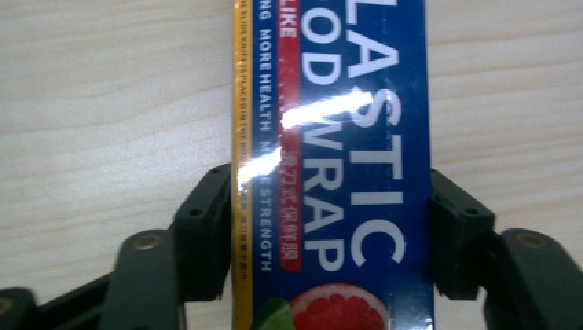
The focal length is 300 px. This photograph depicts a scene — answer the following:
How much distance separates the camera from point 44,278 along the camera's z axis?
0.382ft

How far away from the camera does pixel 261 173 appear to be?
0.242 feet

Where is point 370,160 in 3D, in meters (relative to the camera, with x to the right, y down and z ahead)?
(0.020, -0.001, 0.076)

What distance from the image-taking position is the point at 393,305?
2.89 inches

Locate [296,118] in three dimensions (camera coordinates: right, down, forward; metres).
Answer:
(0.001, -0.012, 0.075)

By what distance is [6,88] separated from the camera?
0.118 meters

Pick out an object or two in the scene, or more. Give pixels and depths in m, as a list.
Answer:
- pale wood-grain table (103, 102): 0.121 m

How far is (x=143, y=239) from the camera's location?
0.065 meters

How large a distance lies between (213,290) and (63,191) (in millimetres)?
88

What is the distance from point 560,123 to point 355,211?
0.131 metres

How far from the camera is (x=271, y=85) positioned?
76 mm

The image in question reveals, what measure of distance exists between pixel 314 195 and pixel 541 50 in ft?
0.470

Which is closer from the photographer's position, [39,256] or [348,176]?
[348,176]

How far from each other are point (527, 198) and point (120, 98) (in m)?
0.183

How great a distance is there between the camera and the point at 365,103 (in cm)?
7.7

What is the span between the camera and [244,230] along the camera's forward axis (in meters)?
0.073

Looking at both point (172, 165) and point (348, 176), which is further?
point (172, 165)
